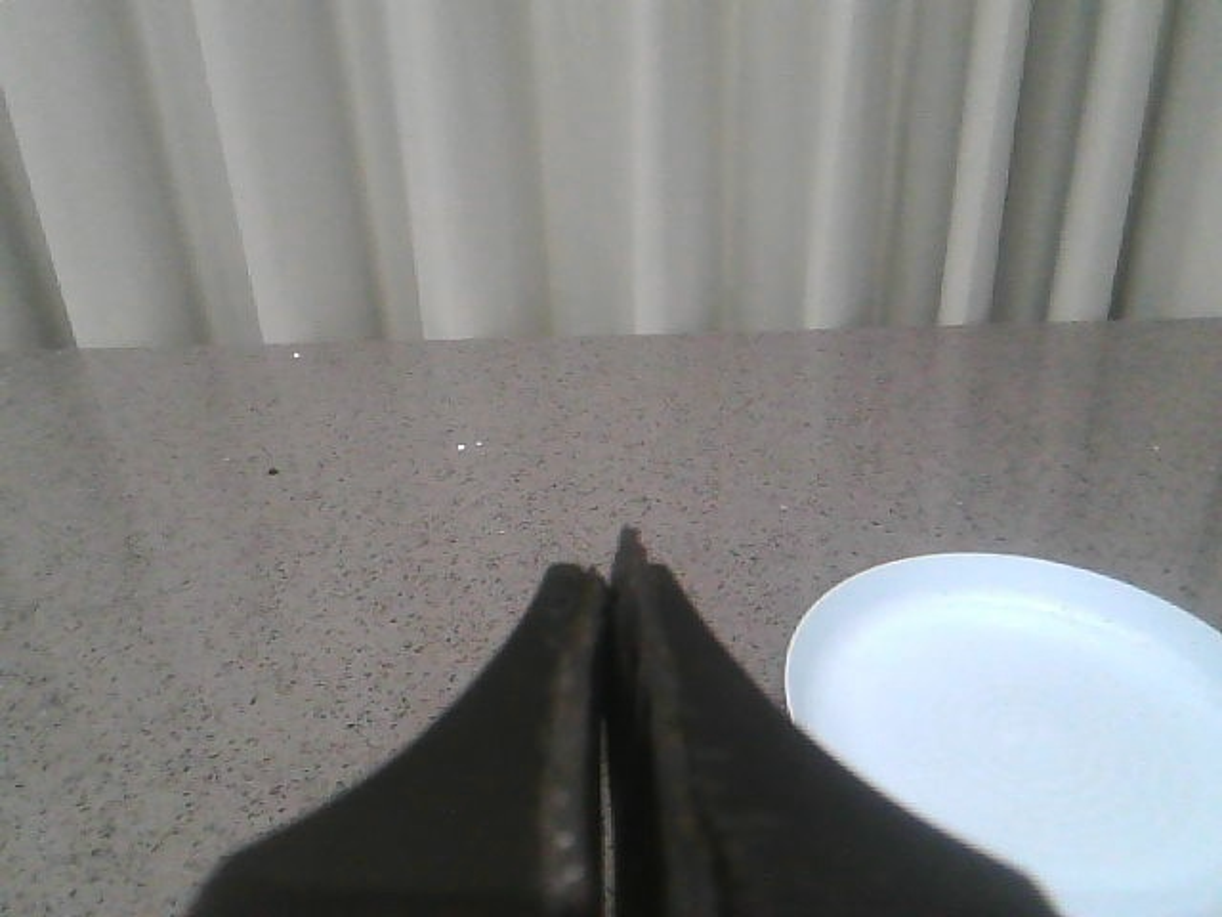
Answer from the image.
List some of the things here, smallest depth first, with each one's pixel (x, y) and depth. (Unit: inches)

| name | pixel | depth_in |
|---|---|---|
| white round plate | [1060, 723] | 14.5 |
| white curtain | [172, 170] | 28.9 |

